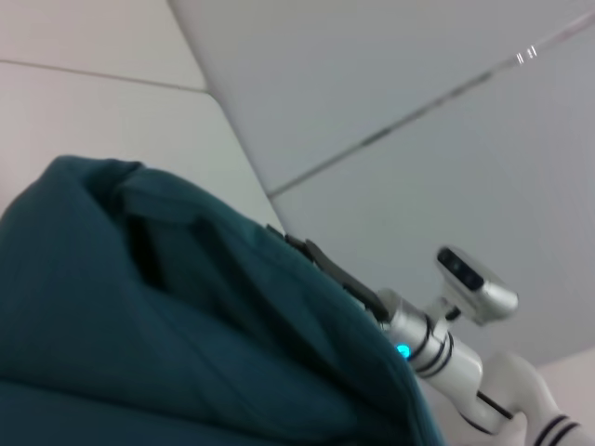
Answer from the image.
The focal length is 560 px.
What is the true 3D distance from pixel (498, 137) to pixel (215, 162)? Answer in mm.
363 millimetres

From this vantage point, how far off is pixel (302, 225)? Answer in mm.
833 millimetres

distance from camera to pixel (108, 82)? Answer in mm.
618 millimetres

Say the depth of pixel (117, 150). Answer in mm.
574 millimetres

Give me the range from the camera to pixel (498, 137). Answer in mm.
715 millimetres

